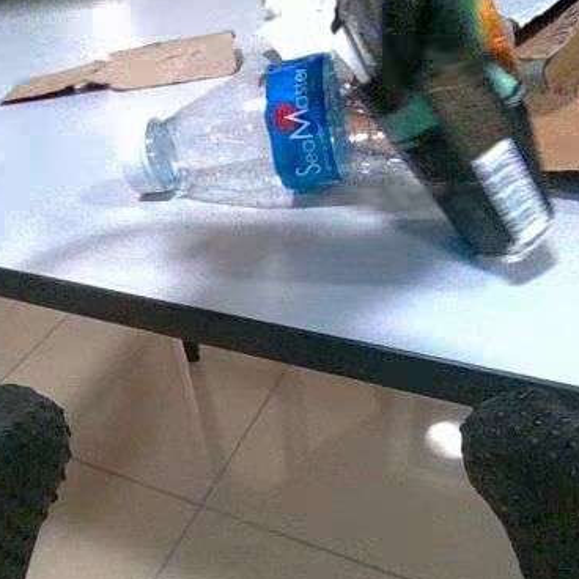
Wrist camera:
Looking at the picture, what's the actual width of the blue label (millimeters)? Spell it out. -> Twenty-eight millimetres.
What is the longest dimension of the blue label (millimeters)? Spell it out. -> Forty-eight millimetres.
At what distance from the camera does the blue label appear (millimeters)? Spell it out. -> Two hundred forty millimetres.
